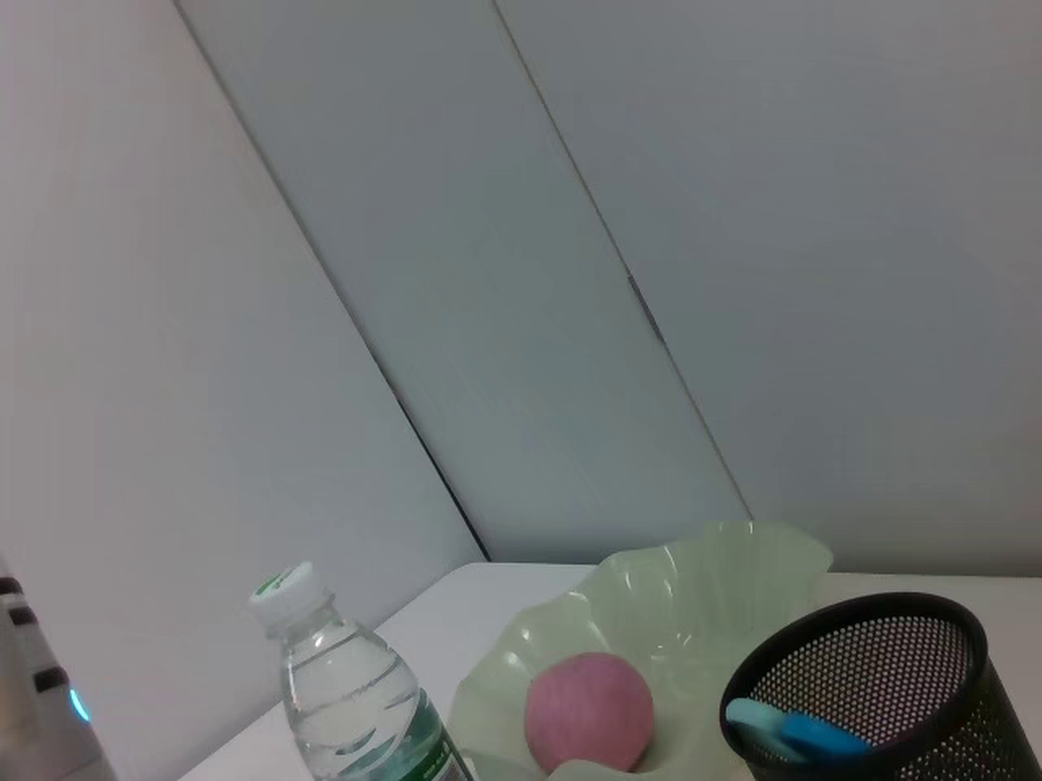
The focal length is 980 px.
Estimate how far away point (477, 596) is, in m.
0.853
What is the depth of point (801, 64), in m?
0.451
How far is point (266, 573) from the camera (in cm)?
86.0
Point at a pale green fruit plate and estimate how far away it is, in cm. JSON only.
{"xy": [681, 609], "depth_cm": 58.8}
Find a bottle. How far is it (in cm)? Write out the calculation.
Location: (363, 719)
Edges: (289, 721), (403, 662)
Apparent size = sqrt((403 - 289)^2 + (721 - 662)^2) = 128 px
Physical size ≈ 5.5 cm
Depth = focal length * physical size / apparent size = 980 * 5.5 / 128 = 42.1 cm
